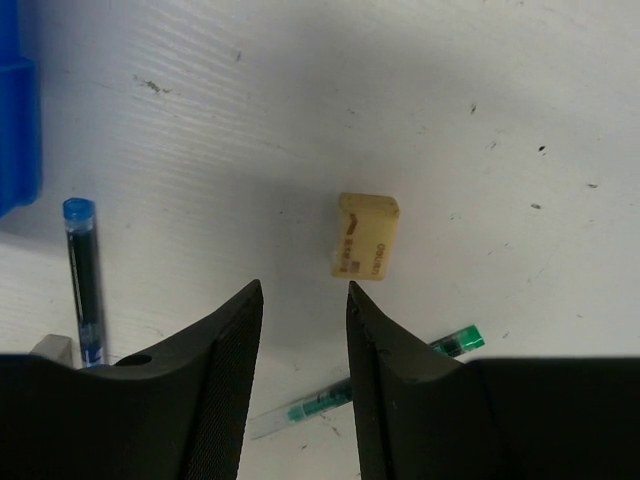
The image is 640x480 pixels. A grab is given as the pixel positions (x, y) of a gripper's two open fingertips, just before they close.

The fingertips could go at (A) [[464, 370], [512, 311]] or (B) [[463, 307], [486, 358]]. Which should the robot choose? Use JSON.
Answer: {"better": "B", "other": "slips"}

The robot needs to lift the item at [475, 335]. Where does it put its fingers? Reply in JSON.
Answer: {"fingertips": [[445, 310], [471, 367]]}

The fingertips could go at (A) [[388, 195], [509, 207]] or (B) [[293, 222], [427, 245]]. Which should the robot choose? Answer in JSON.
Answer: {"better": "B", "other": "finger_hits_object"}

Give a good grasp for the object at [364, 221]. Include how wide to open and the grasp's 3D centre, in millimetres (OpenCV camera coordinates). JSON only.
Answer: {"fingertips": [[306, 229], [415, 239]], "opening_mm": 45, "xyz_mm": [17, -5, 160]}

